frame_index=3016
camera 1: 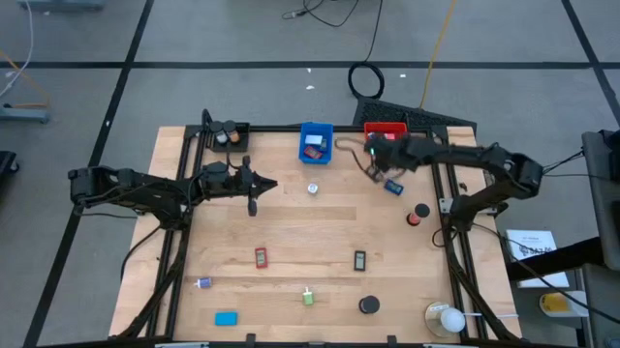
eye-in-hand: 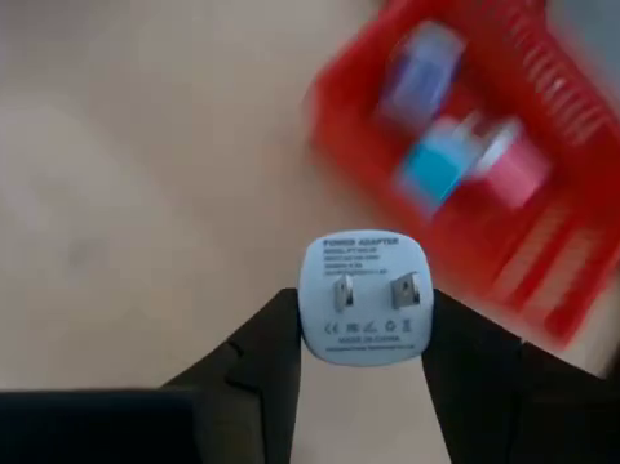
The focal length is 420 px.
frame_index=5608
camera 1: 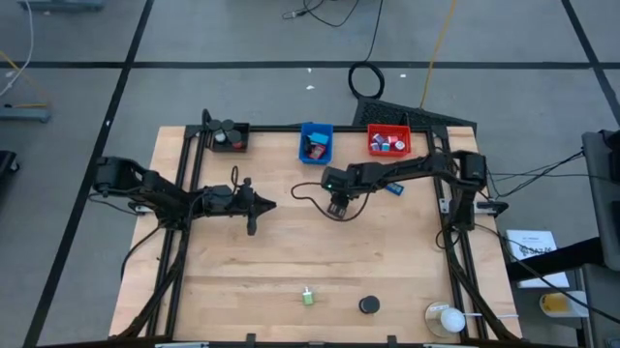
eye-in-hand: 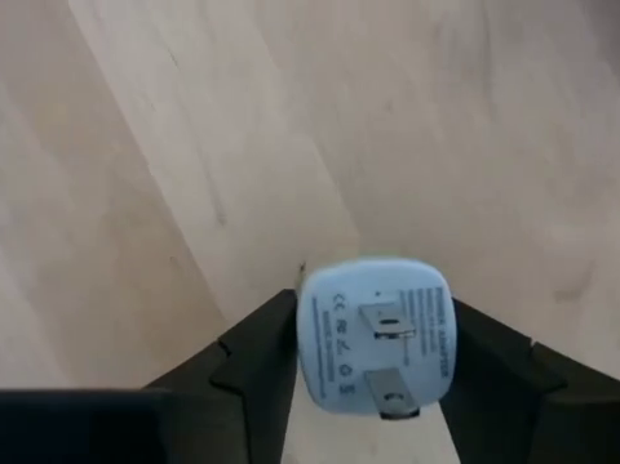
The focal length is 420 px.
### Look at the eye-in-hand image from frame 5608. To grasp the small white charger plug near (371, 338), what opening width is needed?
3.0 cm

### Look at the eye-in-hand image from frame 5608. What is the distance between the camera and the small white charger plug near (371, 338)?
7.8 cm

